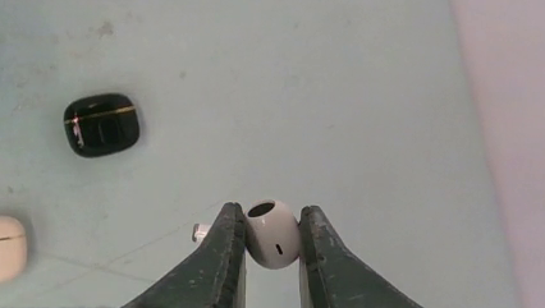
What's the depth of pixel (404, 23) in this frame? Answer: 62.7 centimeters
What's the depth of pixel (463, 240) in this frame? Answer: 66.1 centimeters
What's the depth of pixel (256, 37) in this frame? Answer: 50.8 centimeters
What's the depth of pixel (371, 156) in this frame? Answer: 58.2 centimeters
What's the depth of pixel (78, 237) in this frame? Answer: 40.4 centimeters
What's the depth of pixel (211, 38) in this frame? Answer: 48.0 centimeters
